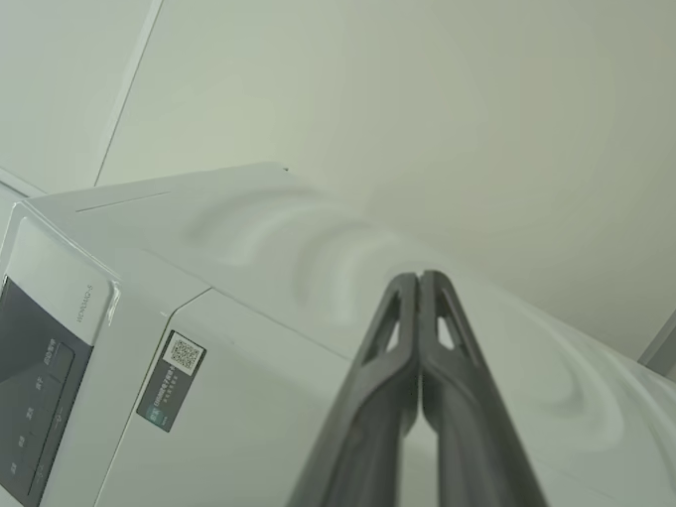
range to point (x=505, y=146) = 80cm
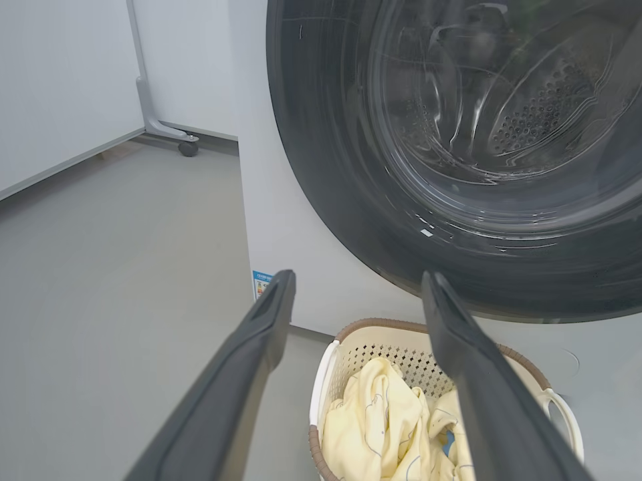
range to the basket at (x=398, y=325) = 45cm
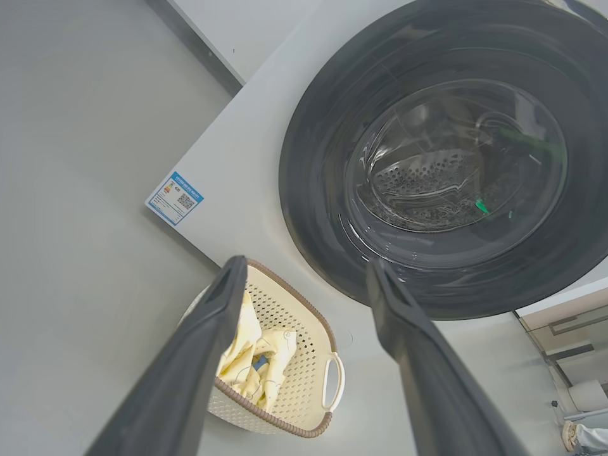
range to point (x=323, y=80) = 36cm
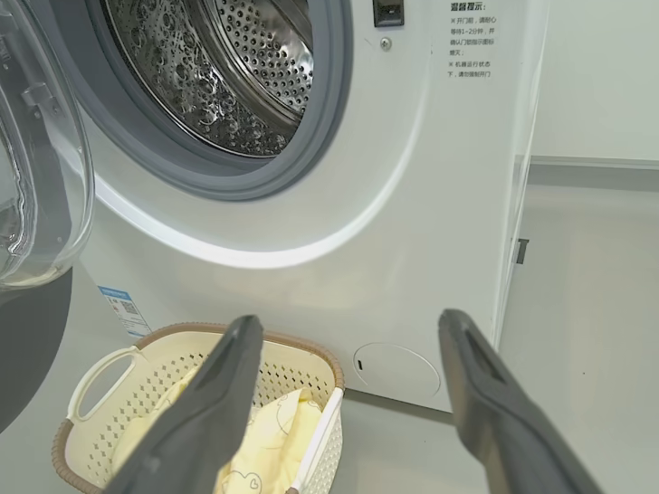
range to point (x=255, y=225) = 49cm
